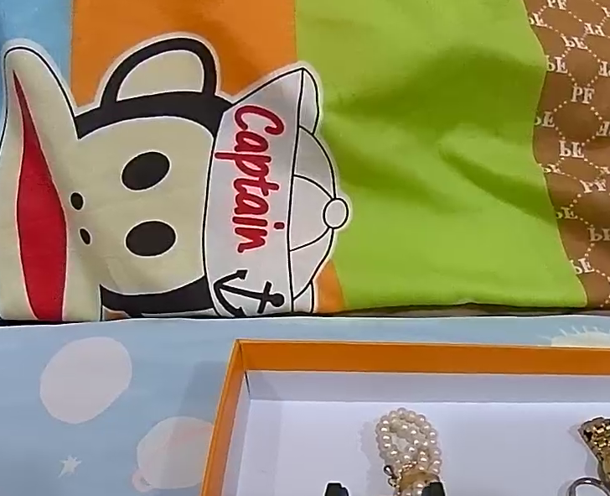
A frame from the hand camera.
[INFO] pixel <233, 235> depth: 28.4 cm
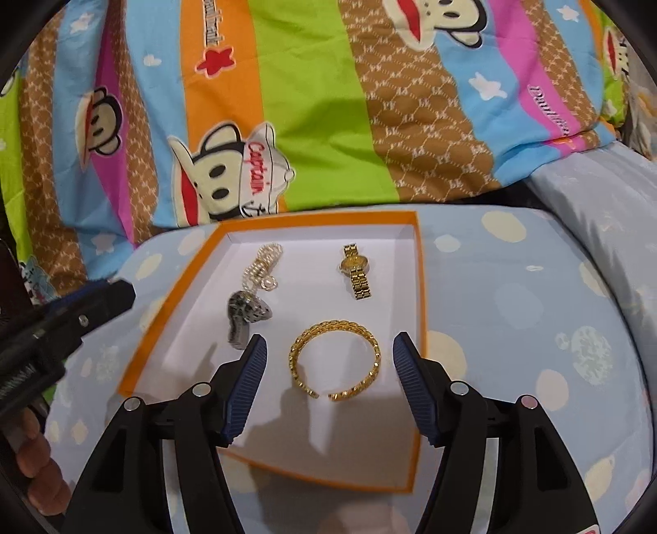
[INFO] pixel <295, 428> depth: 13.2 cm
